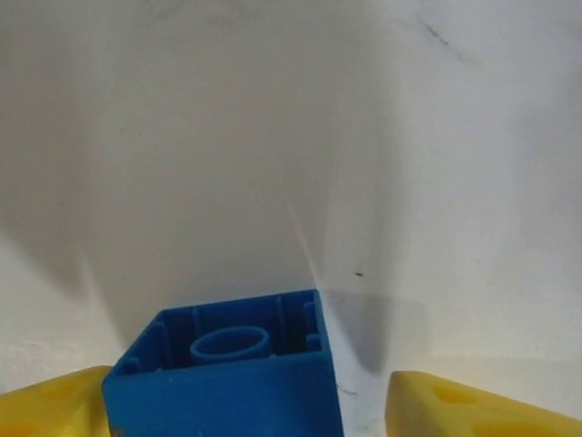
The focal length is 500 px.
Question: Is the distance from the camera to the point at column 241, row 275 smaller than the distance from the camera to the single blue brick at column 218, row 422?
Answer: no

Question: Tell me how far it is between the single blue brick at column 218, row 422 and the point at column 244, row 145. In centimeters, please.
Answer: ~4.9 cm

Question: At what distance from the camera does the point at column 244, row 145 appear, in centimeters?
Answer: Maybe 9.3 cm.

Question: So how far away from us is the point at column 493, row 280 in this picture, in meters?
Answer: 0.097 m.

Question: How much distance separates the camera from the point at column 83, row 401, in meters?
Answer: Maybe 0.074 m.

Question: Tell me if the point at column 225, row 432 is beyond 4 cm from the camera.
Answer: yes

